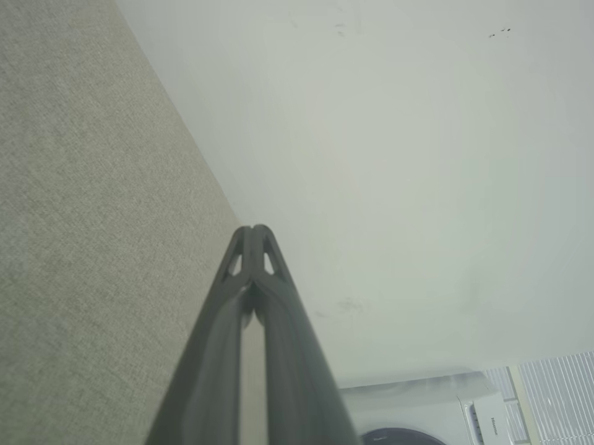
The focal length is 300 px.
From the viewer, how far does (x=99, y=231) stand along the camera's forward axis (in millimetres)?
182

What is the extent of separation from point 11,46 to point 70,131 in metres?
0.056

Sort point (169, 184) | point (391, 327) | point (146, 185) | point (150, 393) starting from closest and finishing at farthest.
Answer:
point (150, 393) < point (146, 185) < point (169, 184) < point (391, 327)

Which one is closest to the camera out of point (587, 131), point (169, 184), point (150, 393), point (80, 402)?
point (80, 402)

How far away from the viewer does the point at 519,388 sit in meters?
1.075

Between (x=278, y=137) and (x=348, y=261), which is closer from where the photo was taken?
(x=278, y=137)

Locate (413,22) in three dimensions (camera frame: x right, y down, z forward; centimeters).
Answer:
(19.5, -33.4, 50.5)

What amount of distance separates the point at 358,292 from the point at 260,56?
658 mm

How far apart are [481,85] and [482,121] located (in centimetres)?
7.1

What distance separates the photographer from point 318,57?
1.738 ft

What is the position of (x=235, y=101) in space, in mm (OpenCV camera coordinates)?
(-117, -234, 566)

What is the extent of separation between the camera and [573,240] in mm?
762

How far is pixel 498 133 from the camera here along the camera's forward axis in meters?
0.625

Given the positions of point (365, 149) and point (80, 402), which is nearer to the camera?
point (80, 402)

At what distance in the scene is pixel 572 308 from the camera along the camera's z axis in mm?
886

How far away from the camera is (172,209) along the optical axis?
0.892 feet

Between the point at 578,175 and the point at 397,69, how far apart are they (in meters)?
0.471

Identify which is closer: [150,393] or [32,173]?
[32,173]

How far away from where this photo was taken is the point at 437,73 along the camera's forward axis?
554 millimetres

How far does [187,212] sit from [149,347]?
0.454ft

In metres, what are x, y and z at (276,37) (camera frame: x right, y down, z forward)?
(-0.034, -0.320, 0.508)

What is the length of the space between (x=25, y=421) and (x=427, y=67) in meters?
0.665

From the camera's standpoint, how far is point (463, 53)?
1.760 feet
